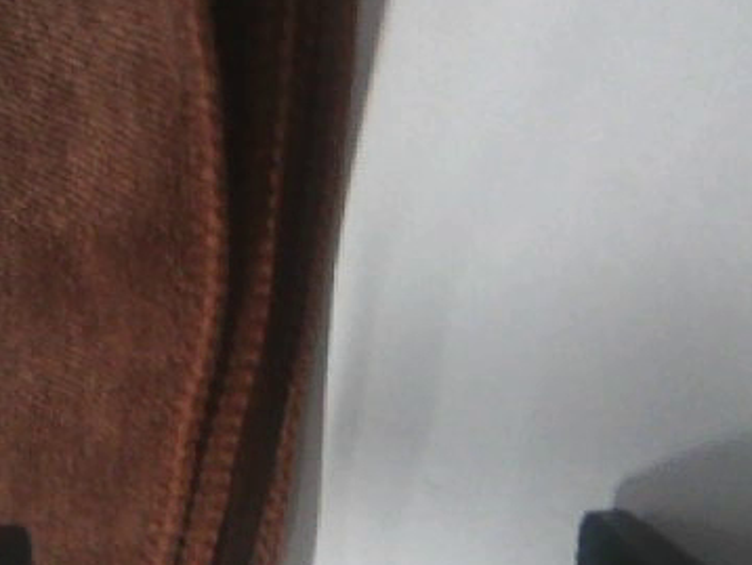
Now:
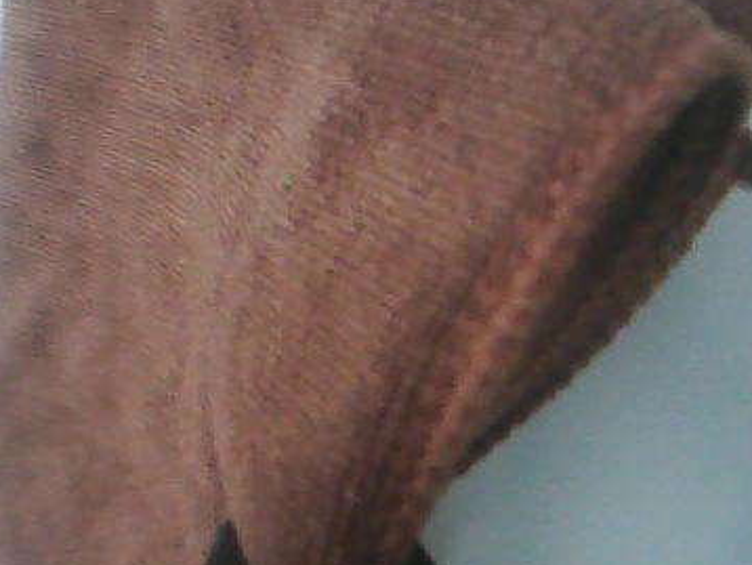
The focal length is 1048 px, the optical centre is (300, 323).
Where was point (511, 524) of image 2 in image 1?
hidden
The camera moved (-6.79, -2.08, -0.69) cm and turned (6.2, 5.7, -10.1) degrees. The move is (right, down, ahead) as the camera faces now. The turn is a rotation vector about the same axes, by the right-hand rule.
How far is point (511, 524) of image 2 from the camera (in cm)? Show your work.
In image 1: hidden, so can't triangulate
Depth by eye ≈ 17.7 cm
